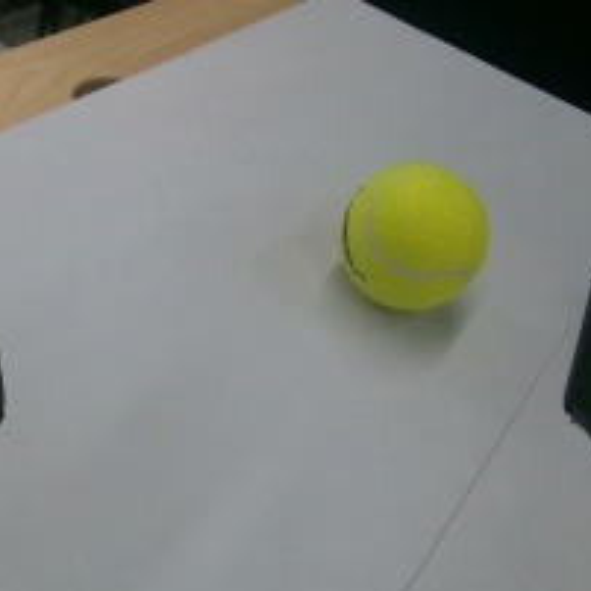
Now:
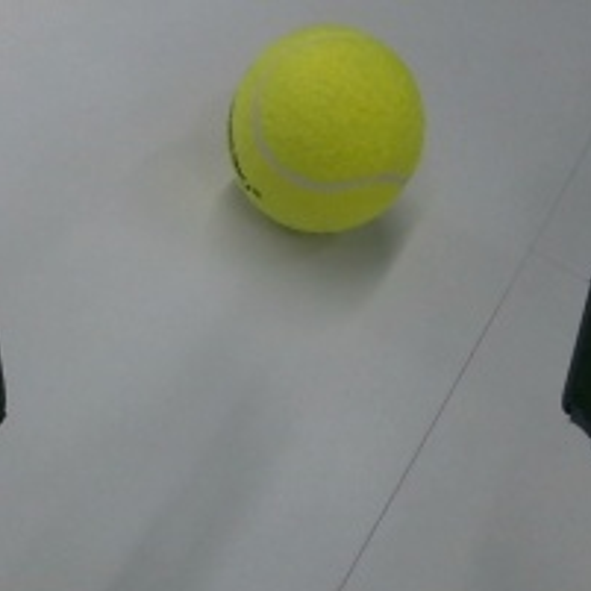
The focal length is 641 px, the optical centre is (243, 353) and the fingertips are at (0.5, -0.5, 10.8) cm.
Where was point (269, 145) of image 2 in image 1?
[377, 242]
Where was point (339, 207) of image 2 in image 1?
[422, 291]
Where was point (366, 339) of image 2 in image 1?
[431, 394]
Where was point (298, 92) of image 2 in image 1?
[402, 207]
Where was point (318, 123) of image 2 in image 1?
[416, 230]
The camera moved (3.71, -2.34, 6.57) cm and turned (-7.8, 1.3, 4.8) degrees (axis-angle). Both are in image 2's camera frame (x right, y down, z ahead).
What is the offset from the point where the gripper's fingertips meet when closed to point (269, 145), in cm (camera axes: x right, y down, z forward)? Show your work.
Match in image 1: (377, 242)
Lens distortion: small
With the camera's turn undone = (377, 242) rotated by (7.8, -1.3, -4.8) degrees = (353, 139)
Shift in x = 353 − 269 = 84 px
Pixels from centre = 353 − 243 = 110 px
Depth = (focal length × move right − pixels from centre × move ahead) / shift = (641 × 3.71 − 110 × 6.57) / 84 = (2378.11 − 722.7) / 84 = 1655.41 / 84 = 19.7 cm
Right of the camera = (x − centre x) × depth / focal length = (269 − 243) × 19.7 / 641 = 0.8 cm
Down from the camera = (y − centre y) × depth / focal length = (145 − 353) × 19.7 / 641 = -6.4 cm
From the fingertips = (right, down, depth) − fingertips = (0.8, -6.4, 19.7) − (0.5, -0.5, 10.8) = (0.3, -5.9, 8.9) cm
Between the fingers? no
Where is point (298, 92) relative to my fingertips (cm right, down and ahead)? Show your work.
Match in image 1: (402, 207)
Lens distortion: small
With the camera's turn undone = (402, 207) rotated by (7.8, -1.3, -4.8) degrees = (376, 100)
Shift in x = 376 − 298 = 78 px
Pixels from centre = 376 − 243 = 133 px
Depth = (focal length × move right − pixels from centre × move ahead) / shift = (641 × 3.71 − 133 × 6.57) / 78 = (2378.11 − 873.81) / 78 = 1504.3 / 78 = 19.3 cm
Right of the camera = (x − centre x) × depth / focal length = (298 − 243) × 19.3 / 641 = 1.7 cm
Down from the camera = (y − centre y) × depth / focal length = (92 − 353) × 19.3 / 641 = -7.9 cm
From the fingertips = (right, down, depth) − fingertips = (1.7, -7.9, 19.3) − (0.5, -0.5, 10.8) = (1.2, -7.4, 8.5) cm
Between the fingers? no
